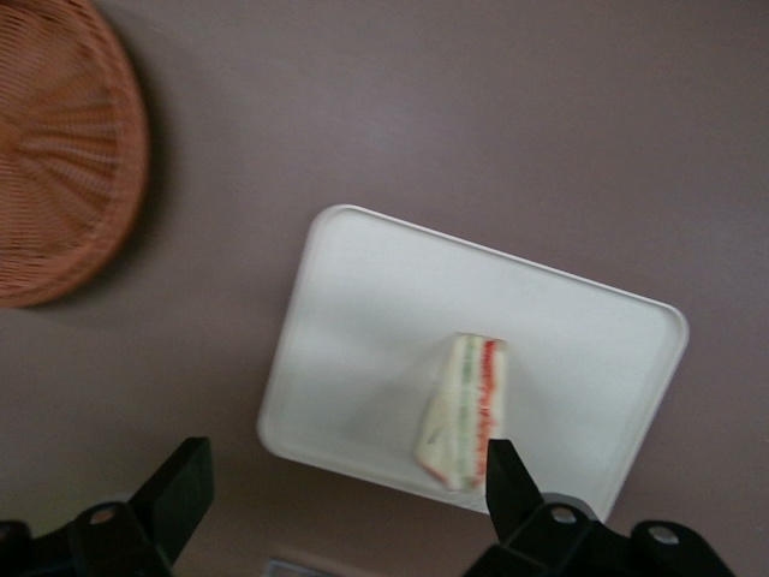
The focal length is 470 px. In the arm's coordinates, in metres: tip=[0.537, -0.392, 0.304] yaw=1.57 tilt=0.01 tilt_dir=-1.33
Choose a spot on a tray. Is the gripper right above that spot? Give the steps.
Tray: pixel (361, 301)
Spot straight below the gripper: (377, 298)
Offset right in the image ≈ -0.016 m
Offset up in the image ≈ -0.003 m
Image right, in the arm's axes = (cos(yaw), sin(yaw)) = (cos(1.57), sin(1.57)) = (0.001, 1.000)
Image up, in the arm's axes = (-sin(yaw), cos(yaw)) = (-1.000, 0.001)
Move = offset right · image right + offset up · image up = -0.016 · (0.001, 1.000) + (-0.003) · (-1.000, 0.001) = (0.003, -0.016) m
Goal = tip + move = (0.537, -0.392) + (0.003, -0.016) = (0.540, -0.408) m
Length of the move = √(0.003² + (-0.016)²) = 0.016 m
Lined up (within 0.02 m)? 0.016 < 0.02, so yes
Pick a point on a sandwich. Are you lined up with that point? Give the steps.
Sandwich: pixel (466, 409)
Spot straight below the gripper: (377, 298)
Offset right in the image ≈ 0.079 m
Offset up in the image ≈ -0.091 m
Image right, in the arm's axes = (cos(yaw), sin(yaw)) = (cos(1.57), sin(1.57)) = (0.001, 1.000)
Image up, in the arm's axes = (-sin(yaw), cos(yaw)) = (-1.000, 0.001)
Move = offset right · image right + offset up · image up = 0.079 · (0.001, 1.000) + (-0.091) · (-1.000, 0.001) = (0.091, 0.079) m
Goal = tip + move = (0.537, -0.392) + (0.091, 0.079) = (0.628, -0.313) m
Length of the move = √(0.091² + 0.079²) = 0.121 m
Lined up (within 0.02 m)? 0.121 ≥ 0.02, so no
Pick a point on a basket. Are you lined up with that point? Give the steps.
Basket: pixel (60, 144)
Spot straight below the gripper: (377, 298)
Offset right in the image ≈ -0.278 m
Offset up in the image ≈ 0.145 m
Image right, in the arm's axes = (cos(yaw), sin(yaw)) = (cos(1.57), sin(1.57)) = (0.001, 1.000)
Image up, in the arm's axes = (-sin(yaw), cos(yaw)) = (-1.000, 0.001)
Move = offset right · image right + offset up · image up = -0.278 · (0.001, 1.000) + 0.145 · (-1.000, 0.001) = (-0.145, -0.278) m
Goal = tip + move = (0.537, -0.392) + (-0.145, -0.278) = (0.392, -0.670) m
Length of the move = √((-0.145)² + (-0.278)²) = 0.314 m
Lined up (within 0.02 m)? 0.314 ≥ 0.02, so no
